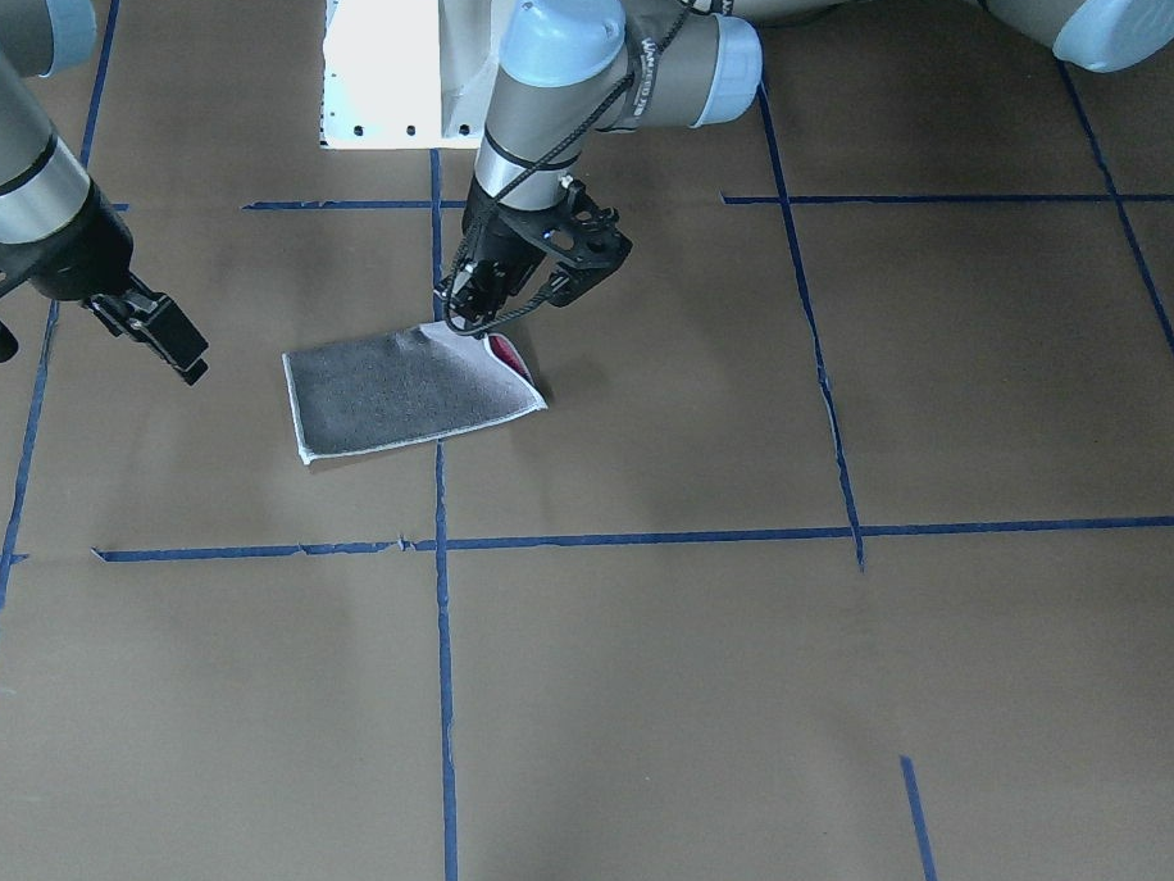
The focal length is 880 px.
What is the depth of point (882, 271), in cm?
98.1
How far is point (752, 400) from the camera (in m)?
0.914
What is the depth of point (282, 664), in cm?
78.3
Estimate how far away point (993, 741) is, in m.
0.782
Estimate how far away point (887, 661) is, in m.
0.808
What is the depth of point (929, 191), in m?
1.032
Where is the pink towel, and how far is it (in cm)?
(424, 381), 88.9 cm
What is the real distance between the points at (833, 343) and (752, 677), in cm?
37.2
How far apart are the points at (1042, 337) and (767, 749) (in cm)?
55.5
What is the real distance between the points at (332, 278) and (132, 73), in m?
0.385
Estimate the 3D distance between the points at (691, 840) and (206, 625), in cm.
45.8
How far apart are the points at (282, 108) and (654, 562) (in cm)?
67.8
